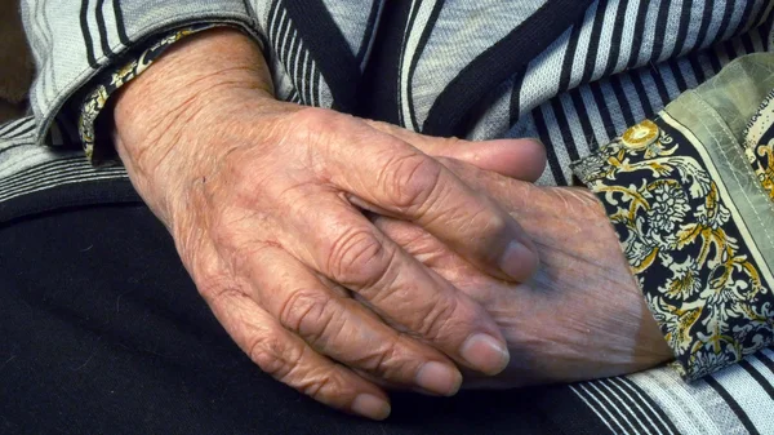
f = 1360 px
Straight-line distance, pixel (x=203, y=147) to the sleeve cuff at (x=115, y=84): 6 centimetres.
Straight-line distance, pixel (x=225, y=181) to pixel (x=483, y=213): 9 centimetres.
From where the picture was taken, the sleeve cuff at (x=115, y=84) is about 48 centimetres away.
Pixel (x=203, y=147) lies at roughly 44 centimetres from the camera.
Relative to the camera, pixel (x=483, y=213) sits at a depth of 38 centimetres.
